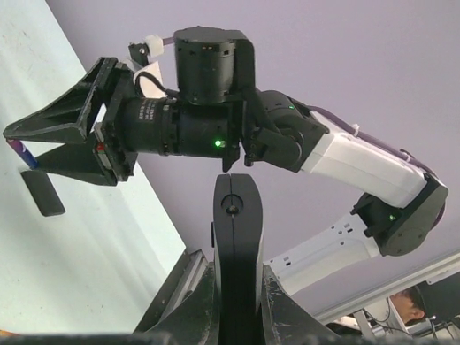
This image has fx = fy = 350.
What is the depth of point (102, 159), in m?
0.336
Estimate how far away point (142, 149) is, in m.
0.347
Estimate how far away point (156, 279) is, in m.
0.581
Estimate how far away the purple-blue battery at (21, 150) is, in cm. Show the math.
Physical span ≈ 3.5 cm
Opposite edges: (11, 139), (36, 166)
Apparent span = √((36 - 11)² + (166 - 139)²) = 37 px
Distance = focal length × physical span / apparent span = 350 × 3.5 / 37 = 33.1 cm
